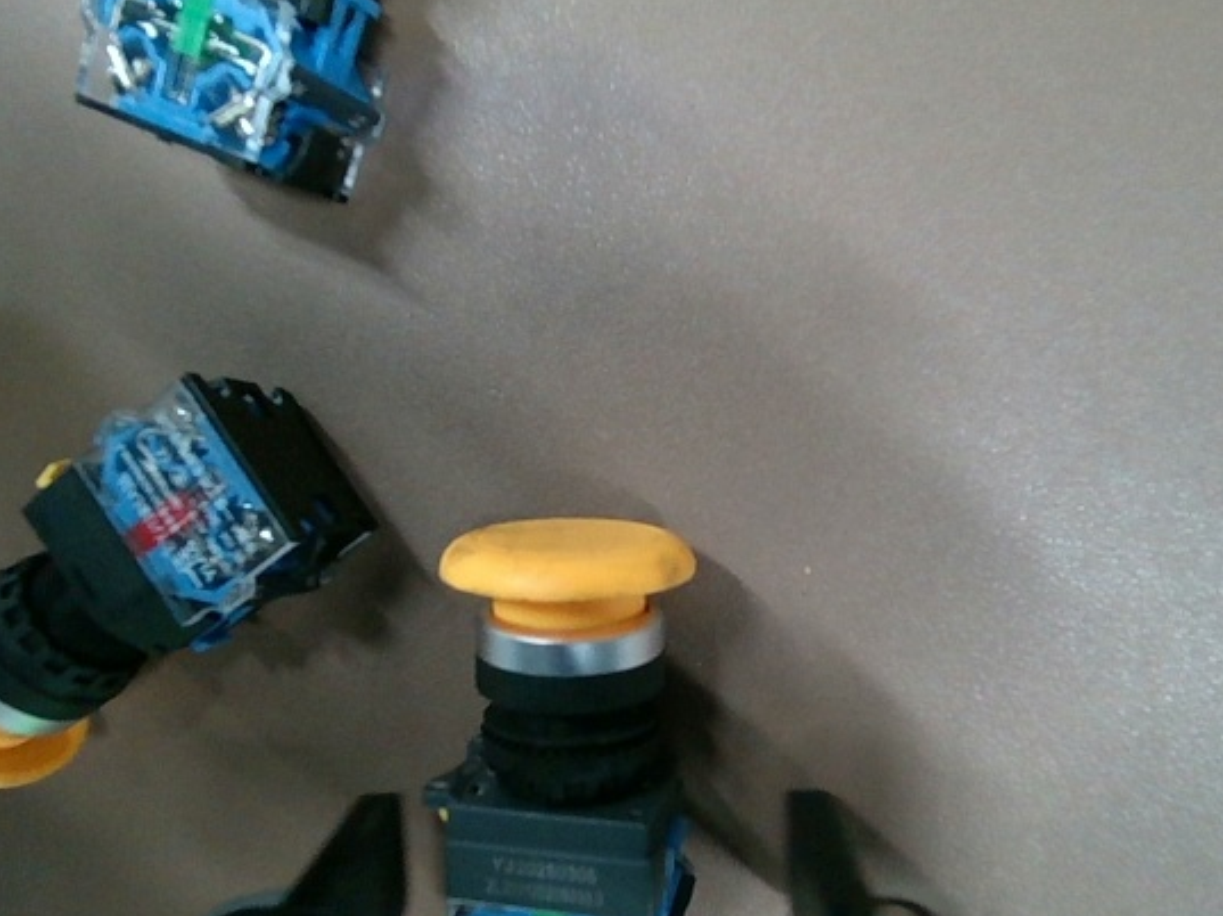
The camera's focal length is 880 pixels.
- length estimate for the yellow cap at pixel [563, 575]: 3.6 centimeters
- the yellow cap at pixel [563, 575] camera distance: 12.5 centimeters
